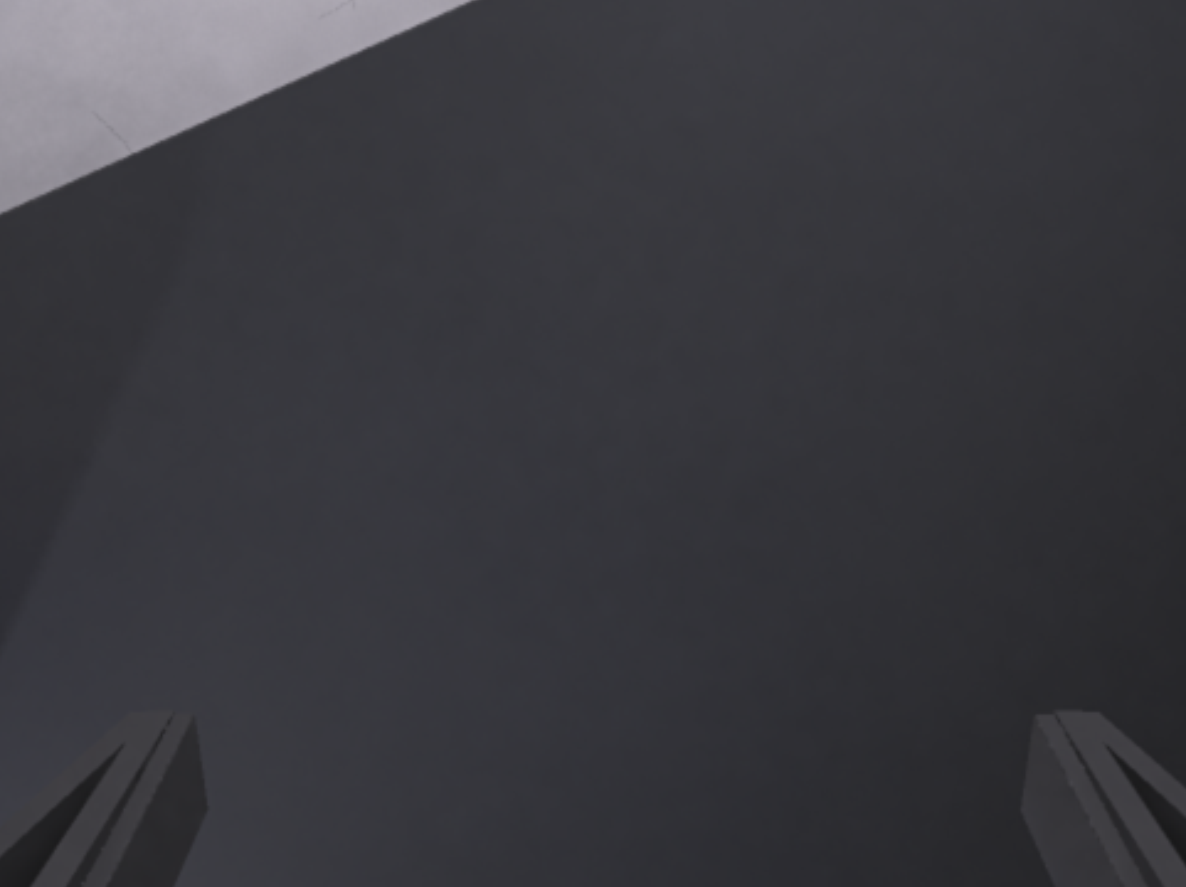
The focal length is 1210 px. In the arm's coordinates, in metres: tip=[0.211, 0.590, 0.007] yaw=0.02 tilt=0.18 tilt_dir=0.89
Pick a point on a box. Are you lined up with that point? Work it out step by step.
Box: at (649, 425)
Going straight down, the gripper lands at: (555, 484)
Offset right in the image ≈ 0.016 m
Offset up in the image ≈ 0.010 m
Image right, in the arm's axes = (cos(yaw), sin(yaw)) = (cos(0.02), sin(0.02)) = (1.000, 0.020)
Image up, in the arm's axes = (-sin(yaw), cos(yaw)) = (-0.020, 1.000)
Move = offset right × image right + offset up × image up = 0.016 × (1.000, 0.020) + 0.010 × (-0.020, 1.000) = (0.016, 0.010) m
Target = tip + move = (0.211, 0.590) + (0.016, 0.010) = (0.227, 0.600) m
Length of the move = √(0.016² + 0.010²) = 0.019 m
Lined up (within 0.02 m)? 0.019 < 0.02, so yes
